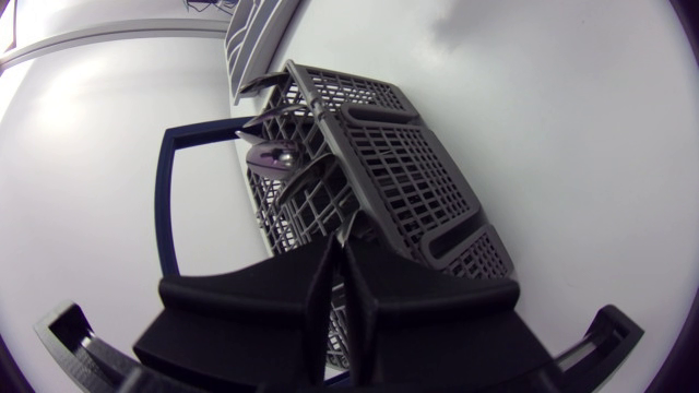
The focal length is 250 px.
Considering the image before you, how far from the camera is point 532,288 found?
0.140 m

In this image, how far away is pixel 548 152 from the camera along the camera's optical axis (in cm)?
13.0

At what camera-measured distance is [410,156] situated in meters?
0.163

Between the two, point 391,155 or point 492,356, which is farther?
point 391,155

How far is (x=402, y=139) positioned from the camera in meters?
0.170

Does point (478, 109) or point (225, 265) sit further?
point (225, 265)

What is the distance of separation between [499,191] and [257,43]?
0.451m

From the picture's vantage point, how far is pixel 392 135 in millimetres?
171

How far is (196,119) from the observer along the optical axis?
74.9 centimetres

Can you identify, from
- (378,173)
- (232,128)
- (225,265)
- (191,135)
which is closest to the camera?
(378,173)

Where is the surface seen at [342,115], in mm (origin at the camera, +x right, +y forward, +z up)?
(2, 154, 40)

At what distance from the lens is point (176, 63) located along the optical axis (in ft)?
2.767

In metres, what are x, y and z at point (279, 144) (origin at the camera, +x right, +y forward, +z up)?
(-0.038, 0.152, 0.021)

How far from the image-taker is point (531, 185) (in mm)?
144

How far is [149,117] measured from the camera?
25.61 inches

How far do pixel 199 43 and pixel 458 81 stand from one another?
1.322 meters

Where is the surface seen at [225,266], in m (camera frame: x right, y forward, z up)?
(-0.282, 0.541, -0.221)

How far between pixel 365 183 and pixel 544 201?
13.9 cm

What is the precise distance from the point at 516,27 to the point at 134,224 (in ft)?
2.559

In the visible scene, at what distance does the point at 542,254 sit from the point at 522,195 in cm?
5.1

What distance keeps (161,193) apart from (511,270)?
0.850 ft

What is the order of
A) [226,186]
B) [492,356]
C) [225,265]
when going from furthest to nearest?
[226,186] > [225,265] > [492,356]

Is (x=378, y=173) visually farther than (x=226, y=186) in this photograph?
No
